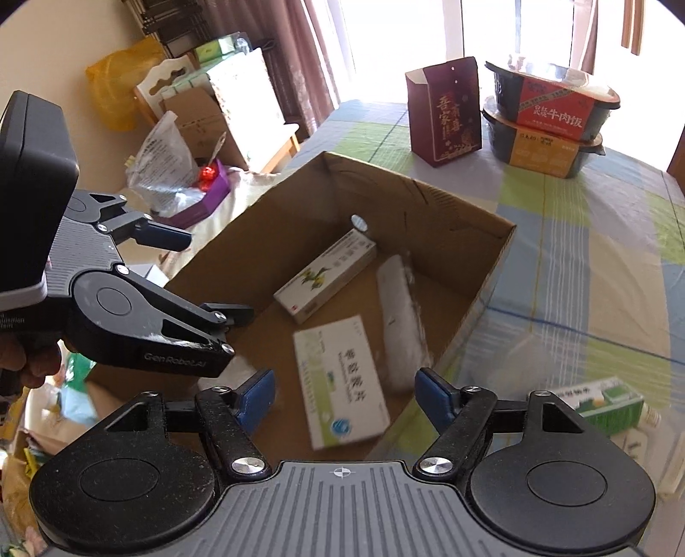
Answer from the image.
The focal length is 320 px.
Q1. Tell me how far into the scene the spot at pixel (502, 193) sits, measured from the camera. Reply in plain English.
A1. The distance between the lens and the spot at pixel (502, 193) is 41.3 cm.

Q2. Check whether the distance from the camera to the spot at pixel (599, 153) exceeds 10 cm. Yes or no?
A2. yes

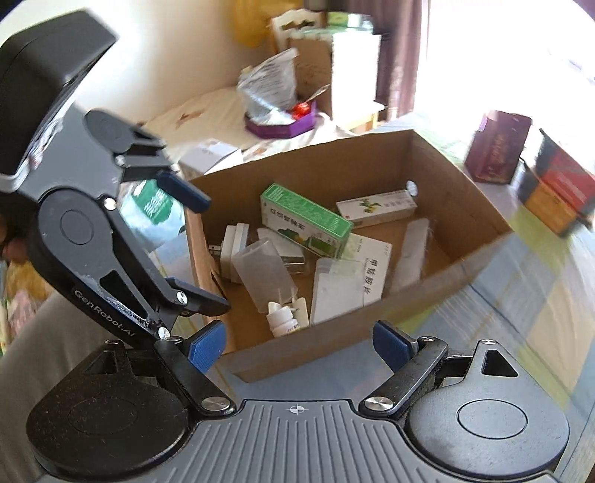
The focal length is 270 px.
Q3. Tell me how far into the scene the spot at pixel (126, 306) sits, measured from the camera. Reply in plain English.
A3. The distance between the lens and the spot at pixel (126, 306) is 10.7 cm.

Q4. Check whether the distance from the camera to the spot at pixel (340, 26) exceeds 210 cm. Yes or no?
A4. no

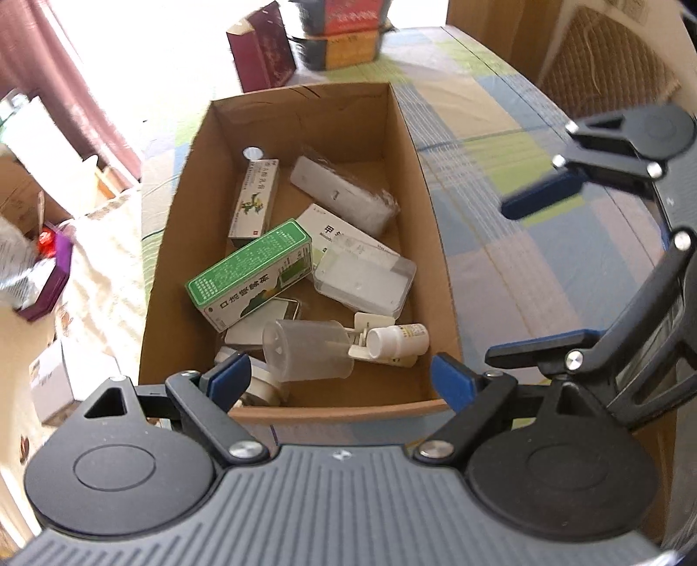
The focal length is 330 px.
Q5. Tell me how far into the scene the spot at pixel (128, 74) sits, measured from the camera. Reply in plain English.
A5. The distance between the lens and the spot at pixel (128, 74) is 118.2 cm.

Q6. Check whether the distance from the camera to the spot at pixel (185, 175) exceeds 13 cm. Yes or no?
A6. yes

